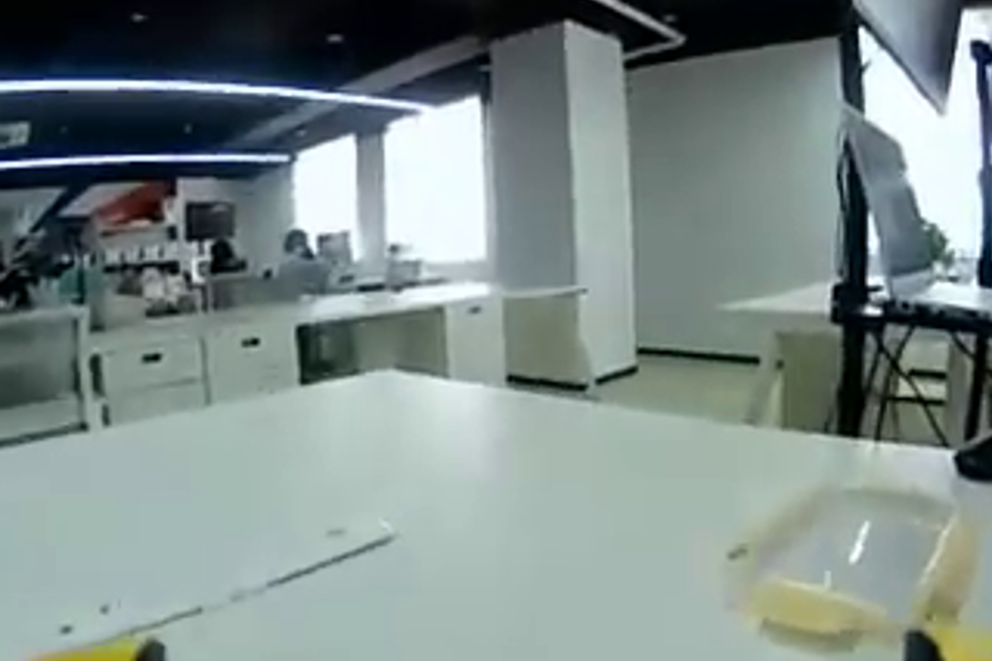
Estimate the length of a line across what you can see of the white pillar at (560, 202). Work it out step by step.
True size ≈ 100.2 cm
Opposite edges: (493, 206), (626, 199)
Size in pixels = √((626 − 493)² + (206 − 199)²) = 133 px
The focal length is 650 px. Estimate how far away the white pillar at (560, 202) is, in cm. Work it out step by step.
Distance from the camera = focal length × true size ÷ size in pixels = 650 × 100.2 ÷ 133 = 489.7 cm
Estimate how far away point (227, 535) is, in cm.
49.2
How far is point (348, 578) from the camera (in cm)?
42.9
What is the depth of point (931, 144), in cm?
385.1
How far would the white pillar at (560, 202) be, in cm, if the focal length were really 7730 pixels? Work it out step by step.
Distance from the camera = focal length × true size ÷ size in pixels = 7730 × 100.2 ÷ 133 = 5823.7 cm
